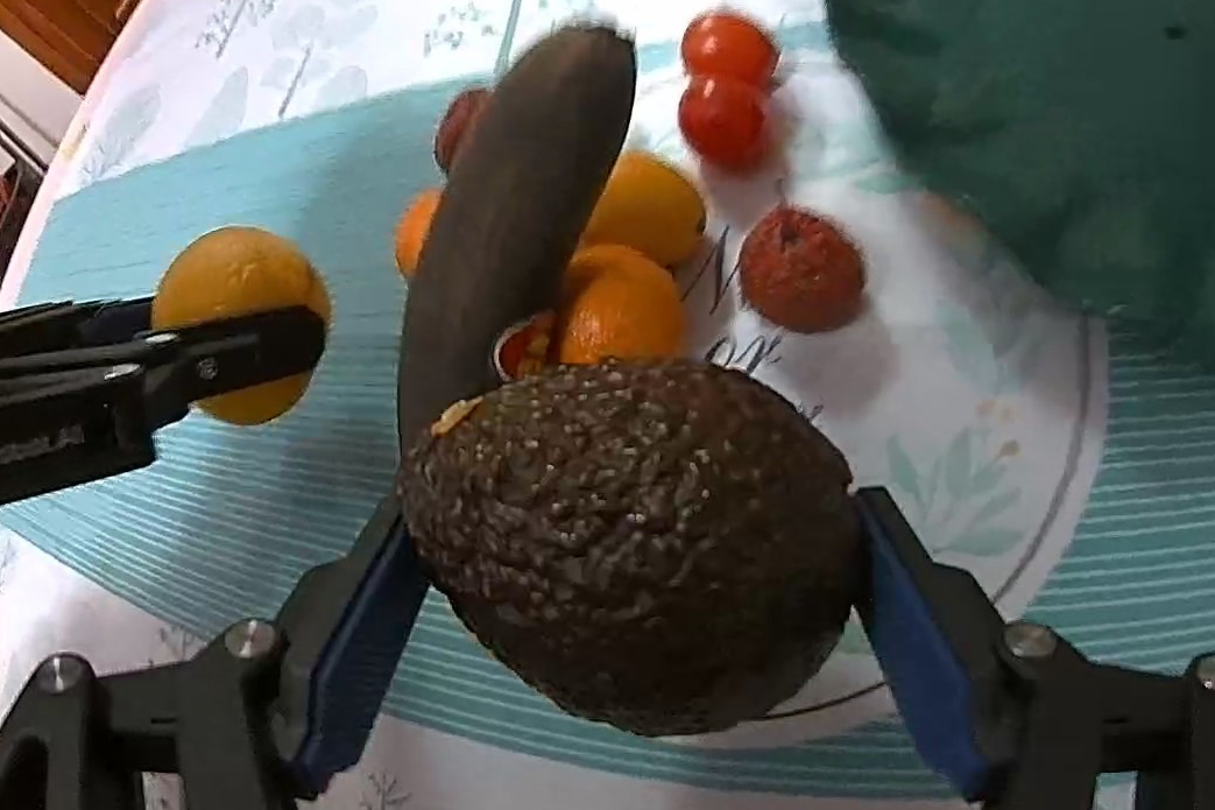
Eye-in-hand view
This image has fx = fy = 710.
Would swinging the camera right bring the empty green wavy plate @ (1158, 64) closer to the middle of the image?
Options: no | yes
yes

Does the left side of the frame lie nearer to the wrinkled red fruit @ (802, 269) than the right side does?
Options: no | yes
no

If the picture stays fixed, which way must the frame move to put the empty green wavy plate @ (1158, 64) in the centre, right or left?
Options: right | left
right

Is the wrinkled red fruit @ (802, 269) the wrong answer to 'which is more to the left in this image, the wrinkled red fruit @ (802, 269) or the dark brown banana?'
Options: no | yes
yes

If the gripper ignored the item closer to the image's bottom edge, which of the dark avocado or the dark brown banana would it pick?
Options: the dark brown banana | the dark avocado
the dark brown banana

